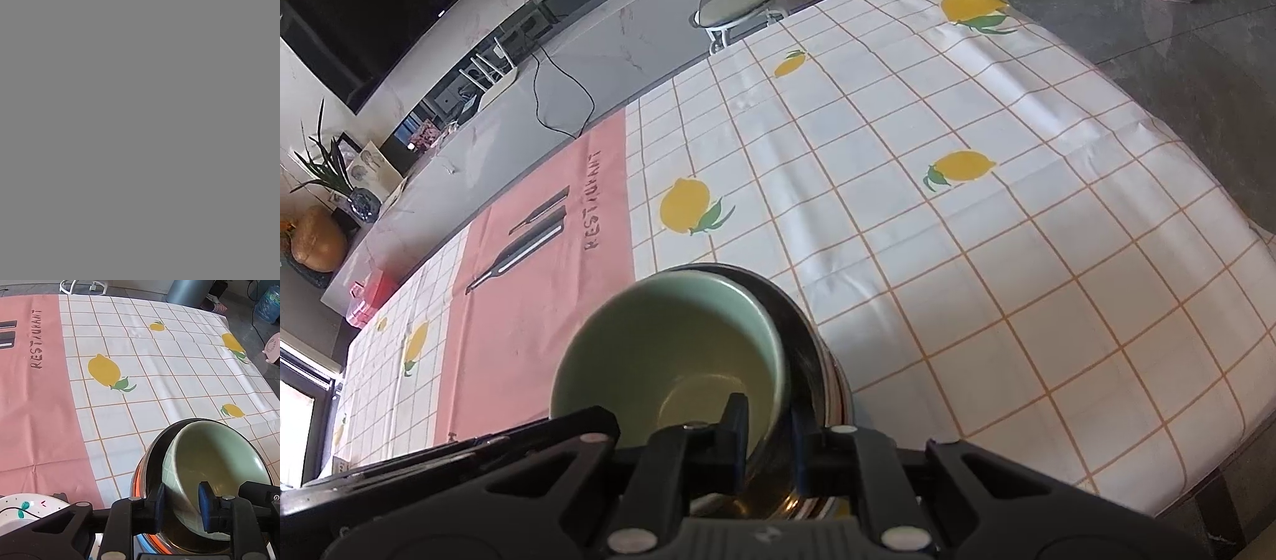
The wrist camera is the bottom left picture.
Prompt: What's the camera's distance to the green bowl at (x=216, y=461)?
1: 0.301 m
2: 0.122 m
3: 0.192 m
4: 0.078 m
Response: 3

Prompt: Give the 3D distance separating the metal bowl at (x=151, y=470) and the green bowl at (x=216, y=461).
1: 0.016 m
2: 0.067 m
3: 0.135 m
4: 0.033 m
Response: 2

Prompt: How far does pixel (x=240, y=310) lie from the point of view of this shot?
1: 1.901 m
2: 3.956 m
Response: 1

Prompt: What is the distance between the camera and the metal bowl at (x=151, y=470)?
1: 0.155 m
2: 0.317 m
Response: 1

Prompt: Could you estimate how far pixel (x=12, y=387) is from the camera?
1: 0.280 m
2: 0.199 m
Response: 1

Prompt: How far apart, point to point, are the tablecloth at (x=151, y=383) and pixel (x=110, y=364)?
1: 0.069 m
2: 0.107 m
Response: 1

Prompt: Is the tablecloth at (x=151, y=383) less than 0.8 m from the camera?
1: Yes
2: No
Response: 1

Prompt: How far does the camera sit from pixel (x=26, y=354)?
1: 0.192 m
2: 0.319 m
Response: 2

